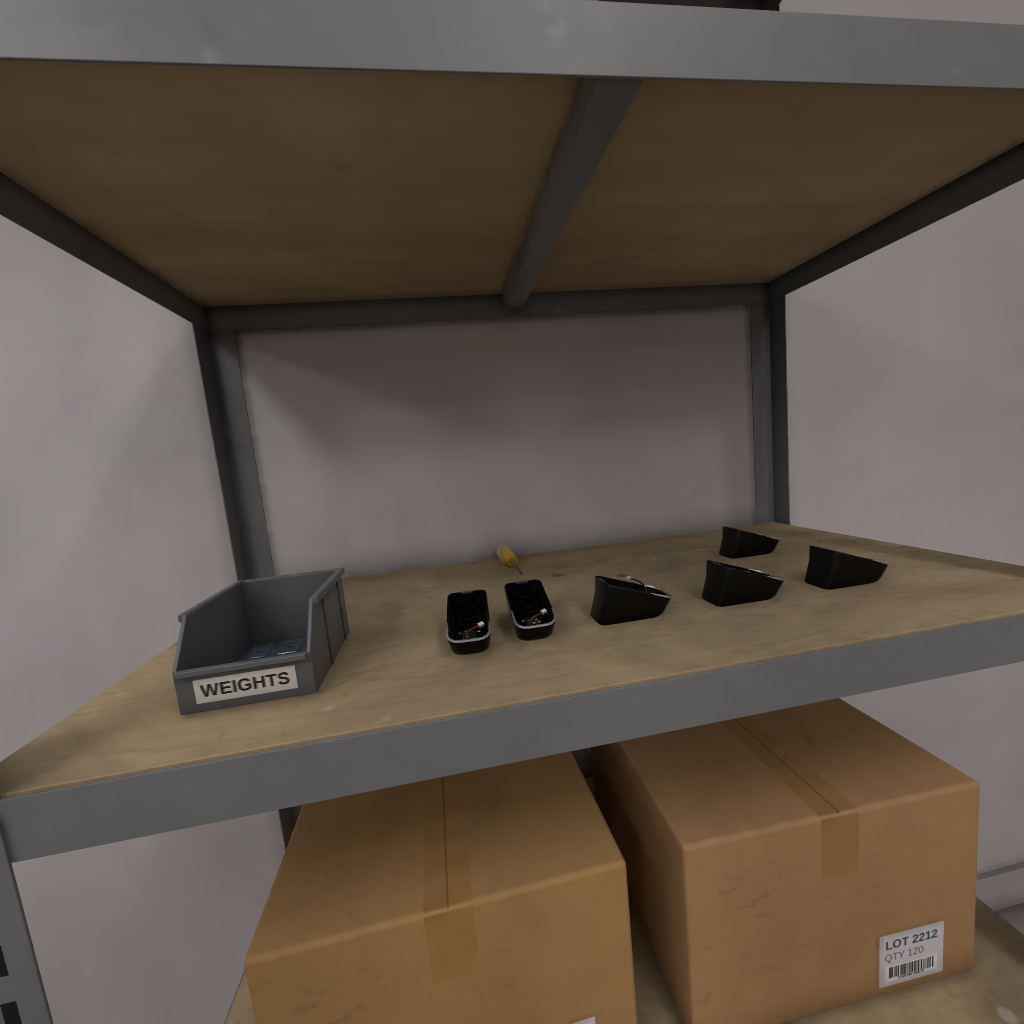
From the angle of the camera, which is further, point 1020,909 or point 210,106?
point 1020,909

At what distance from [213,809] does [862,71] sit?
24.59 inches

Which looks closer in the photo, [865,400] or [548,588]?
[548,588]

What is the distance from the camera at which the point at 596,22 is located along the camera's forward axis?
0.262m

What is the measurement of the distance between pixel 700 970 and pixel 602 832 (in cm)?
15.6

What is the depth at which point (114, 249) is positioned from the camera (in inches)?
18.14

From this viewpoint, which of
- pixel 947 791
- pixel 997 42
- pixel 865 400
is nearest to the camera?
pixel 997 42

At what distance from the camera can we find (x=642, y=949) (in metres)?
0.526

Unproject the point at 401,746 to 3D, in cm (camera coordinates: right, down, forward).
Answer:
(-7.2, 15.2, 29.0)

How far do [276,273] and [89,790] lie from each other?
54.3cm

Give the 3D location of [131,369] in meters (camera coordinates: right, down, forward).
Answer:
(-0.539, -0.202, 0.634)

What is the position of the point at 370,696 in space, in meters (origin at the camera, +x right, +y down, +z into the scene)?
(-0.104, 0.135, 0.328)

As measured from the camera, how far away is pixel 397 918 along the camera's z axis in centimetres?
37.0

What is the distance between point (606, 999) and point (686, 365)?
0.810 meters

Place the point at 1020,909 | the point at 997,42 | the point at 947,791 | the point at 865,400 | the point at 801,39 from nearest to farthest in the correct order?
the point at 801,39
the point at 997,42
the point at 947,791
the point at 865,400
the point at 1020,909

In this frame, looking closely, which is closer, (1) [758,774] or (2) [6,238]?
(1) [758,774]

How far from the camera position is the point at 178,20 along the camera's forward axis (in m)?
0.230

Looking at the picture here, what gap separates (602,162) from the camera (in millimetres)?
398

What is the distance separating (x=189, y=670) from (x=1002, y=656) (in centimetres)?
63.0

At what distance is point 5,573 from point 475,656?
73.7 cm

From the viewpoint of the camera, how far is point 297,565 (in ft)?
2.290

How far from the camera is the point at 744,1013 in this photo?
1.437ft

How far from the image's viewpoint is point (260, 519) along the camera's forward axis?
67.8 cm
